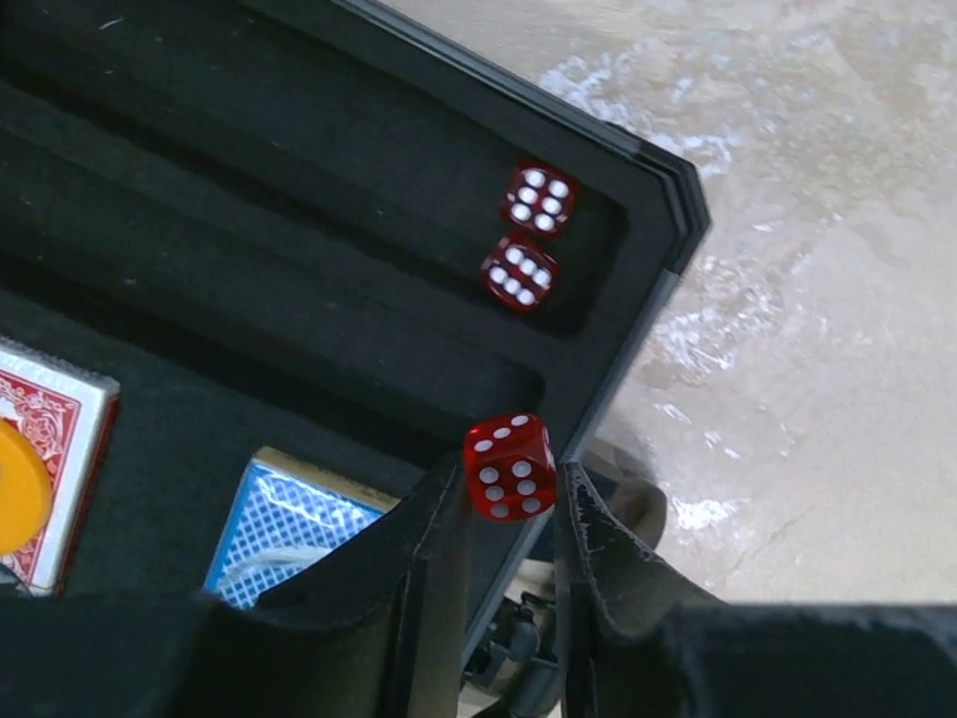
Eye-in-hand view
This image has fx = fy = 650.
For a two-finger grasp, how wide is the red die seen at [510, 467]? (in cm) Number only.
2
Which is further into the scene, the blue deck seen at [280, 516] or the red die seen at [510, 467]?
blue deck
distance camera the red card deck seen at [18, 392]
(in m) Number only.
0.17
